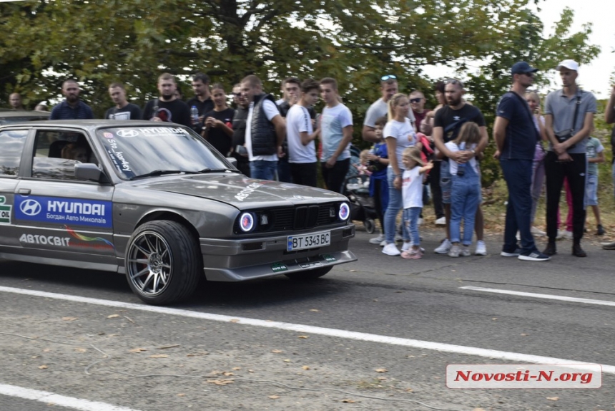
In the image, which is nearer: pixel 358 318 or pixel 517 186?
pixel 358 318

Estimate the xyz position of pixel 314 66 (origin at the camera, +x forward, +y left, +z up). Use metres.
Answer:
(14.70, -0.12, 2.44)

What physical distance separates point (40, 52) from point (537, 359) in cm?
1249

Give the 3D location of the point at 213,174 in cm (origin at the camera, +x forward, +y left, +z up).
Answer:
(792, 89, 30)

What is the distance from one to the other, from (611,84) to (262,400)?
14265 millimetres

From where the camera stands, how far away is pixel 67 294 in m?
7.39

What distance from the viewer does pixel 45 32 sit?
15.4 metres

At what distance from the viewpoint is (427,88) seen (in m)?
15.4

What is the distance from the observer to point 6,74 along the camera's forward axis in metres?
18.0

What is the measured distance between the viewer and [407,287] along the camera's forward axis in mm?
7699

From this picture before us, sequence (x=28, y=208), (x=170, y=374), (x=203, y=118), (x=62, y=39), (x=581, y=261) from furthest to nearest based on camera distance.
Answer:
(x=62, y=39), (x=203, y=118), (x=581, y=261), (x=28, y=208), (x=170, y=374)

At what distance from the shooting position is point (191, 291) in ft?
22.2

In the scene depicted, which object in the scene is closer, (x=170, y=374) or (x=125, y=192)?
(x=170, y=374)

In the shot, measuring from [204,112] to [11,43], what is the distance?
21.3 ft

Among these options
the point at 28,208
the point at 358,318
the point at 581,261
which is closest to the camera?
the point at 358,318

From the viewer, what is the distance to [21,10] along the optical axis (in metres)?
16.8

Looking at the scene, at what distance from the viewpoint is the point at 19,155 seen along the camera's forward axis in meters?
8.11

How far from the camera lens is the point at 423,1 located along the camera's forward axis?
15086 mm

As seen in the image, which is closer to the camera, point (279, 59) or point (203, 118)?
point (203, 118)

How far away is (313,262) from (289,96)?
423 centimetres

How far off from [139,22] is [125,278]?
22.6ft

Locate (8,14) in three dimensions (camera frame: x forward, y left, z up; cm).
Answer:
(1700, 610, 388)

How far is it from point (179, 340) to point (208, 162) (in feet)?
9.00
